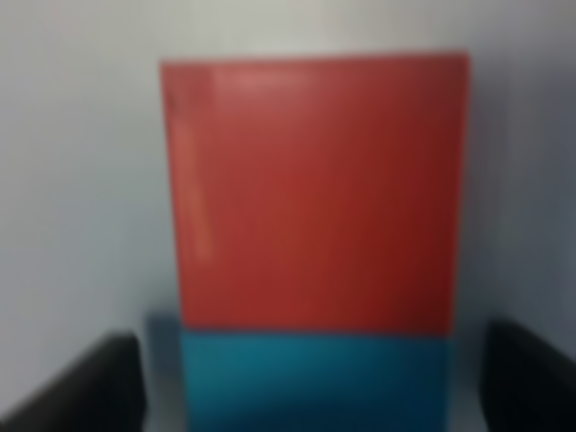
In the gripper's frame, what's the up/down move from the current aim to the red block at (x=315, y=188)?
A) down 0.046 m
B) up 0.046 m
B
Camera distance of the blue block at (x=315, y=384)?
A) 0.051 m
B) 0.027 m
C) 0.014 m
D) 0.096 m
D
